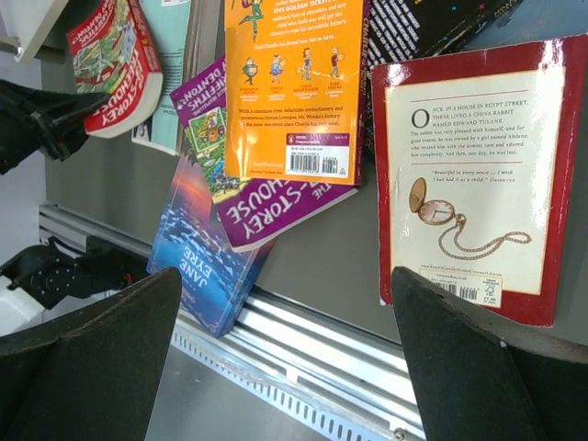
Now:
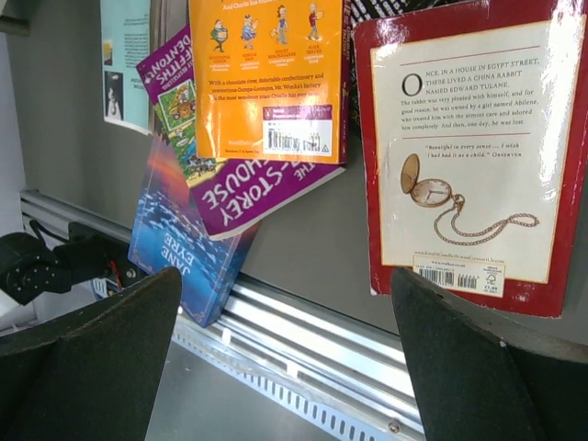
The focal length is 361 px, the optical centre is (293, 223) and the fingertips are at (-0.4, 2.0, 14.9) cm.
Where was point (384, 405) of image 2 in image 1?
[391, 414]
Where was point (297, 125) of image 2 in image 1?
[317, 150]
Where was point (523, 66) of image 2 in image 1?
[515, 106]
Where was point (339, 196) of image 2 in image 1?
[352, 215]
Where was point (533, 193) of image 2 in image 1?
[525, 214]
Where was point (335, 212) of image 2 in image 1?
[348, 230]
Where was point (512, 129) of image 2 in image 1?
[506, 158]
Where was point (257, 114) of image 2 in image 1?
[281, 139]
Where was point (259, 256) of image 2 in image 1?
[273, 270]
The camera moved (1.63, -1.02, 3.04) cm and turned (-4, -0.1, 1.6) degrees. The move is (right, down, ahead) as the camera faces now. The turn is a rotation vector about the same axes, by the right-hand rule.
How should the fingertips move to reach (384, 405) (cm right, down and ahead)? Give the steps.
In image 1: (391, 414)
Lens distortion: small
With the camera's turn undone = (391, 414) rotated by (4, 0.1, -1.6) degrees = (393, 380)
Disparity in y = 380 - 405 = -25 px
Pixels from centre = 380 - 223 = 157 px
Depth = (focal length × move down - pixels from centre × move ahead) / disparity = (361 × (-1.02) - 157 × 3.04) / (-25) = (-368.22 - 477.28) / (-25) = -845.5 / (-25) = 33.8 cm
Right of the camera ≈ 8.6 cm
Down from the camera ≈ 17.2 cm
Offset = (right, down, depth) - fingertips = (8.6, 17.2, 33.8) - (-0.4, 2.0, 14.9) = (9.0, 15.2, 18.9) cm
Between the fingers? no
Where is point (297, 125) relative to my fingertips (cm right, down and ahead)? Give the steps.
In image 1: (317, 150)
Lens distortion: small
With the camera's turn undone = (317, 150) rotated by (4, 0.1, -1.6) degrees = (316, 123)
Disparity in x = 316 - 297 = 19 px
Pixels from centre = 316 - 293 = 23 px
Depth = (focal length × move right - pixels from centre × move ahead) / disparity = (361 × 1.63 - 23 × 3.04) / 19 = (588.43 - 69.92) / 19 = 518.51 / 19 = 27.3 cm
Right of the camera = (x - centre x) × depth / focal length = (297 - 293) × 27.3 / 361 = 0.3 cm
Down from the camera = (y - centre y) × depth / focal length = (125 - 223) × 27.3 / 361 = -7.4 cm
Offset = (right, down, depth) - fingertips = (0.3, -7.4, 27.3) - (-0.4, 2.0, 14.9) = (0.7, -9.4, 12.4) cm
Between the fingers? no
